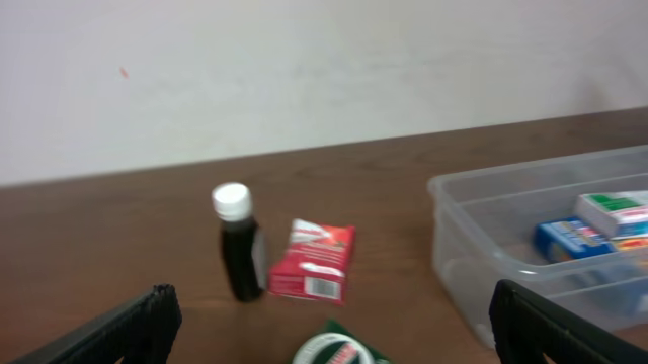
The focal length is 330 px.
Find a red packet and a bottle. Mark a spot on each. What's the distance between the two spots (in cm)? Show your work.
Red packet: at (309, 273), depth ≈ 30.3 cm
Bottle: at (241, 238), depth ≈ 28.2 cm
Gap in the image plane ≈ 6.8 cm
Depth gap = 30.3 - 28.2 = 2.1 cm
Distance = √(gap in the image plane² + depth gap²) = √(6.8² + 2.1²) = 7.1 cm
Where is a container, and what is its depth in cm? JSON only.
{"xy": [498, 200], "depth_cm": 33.4}
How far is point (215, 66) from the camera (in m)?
0.53
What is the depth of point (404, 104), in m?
0.61
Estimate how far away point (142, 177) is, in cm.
56.5
